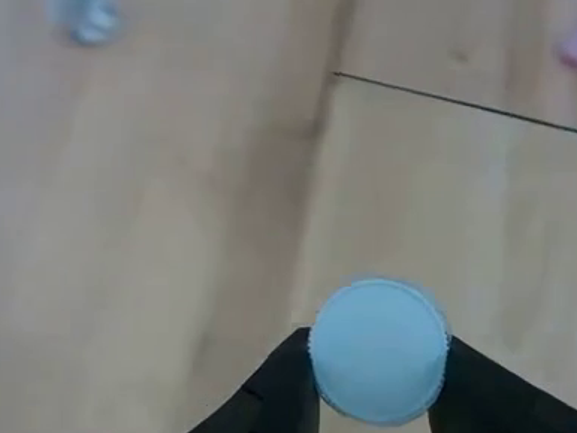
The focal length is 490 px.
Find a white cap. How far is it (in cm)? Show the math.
Location: (378, 344)
Endpoints: (364, 419), (390, 280)
Span in the image = √((390 − 364)² + (419 − 280)²) = 141 px
Physical span ≈ 2.7 cm
Distance from the camera = focal length × physical span ÷ span in the image = 490 × 2.7 ÷ 141 = 9.4 cm
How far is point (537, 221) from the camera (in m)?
0.235
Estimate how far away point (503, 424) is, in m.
0.065
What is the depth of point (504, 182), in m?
0.237
